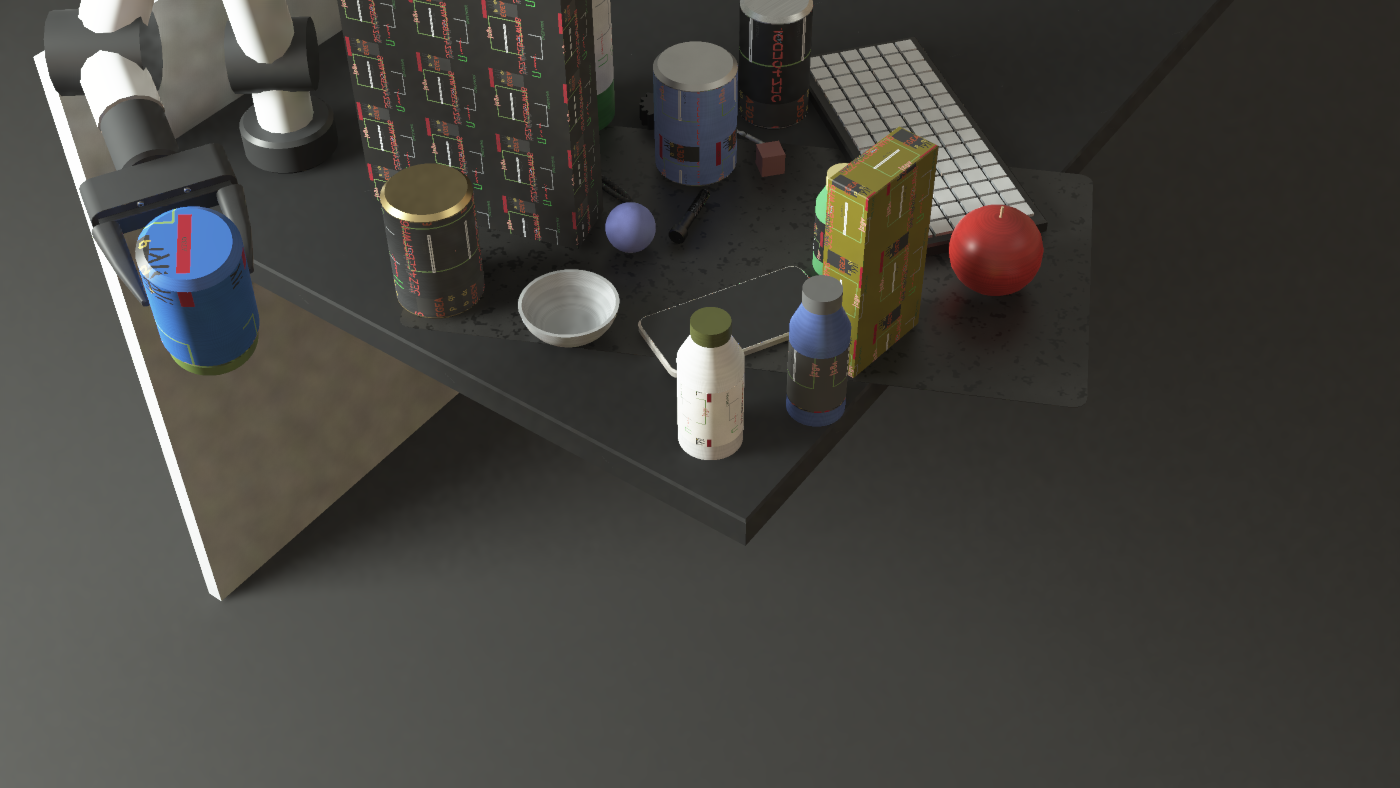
camera-to-keyboard at [925, 107] distance (feet): 5.3
foreground pick, pixel [806, 104] vs pixel [69, 265]: pixel [806, 104]
the bowl at [568, 307] range from camera (feet): 4.7
viewer distance to the can at [433, 240] (feet): 4.5
depth of the cube at [770, 158] (feet): 5.1
more distant: pixel [618, 99] or pixel [486, 32]: pixel [618, 99]
depth at pixel [501, 25] (feet): 4.4
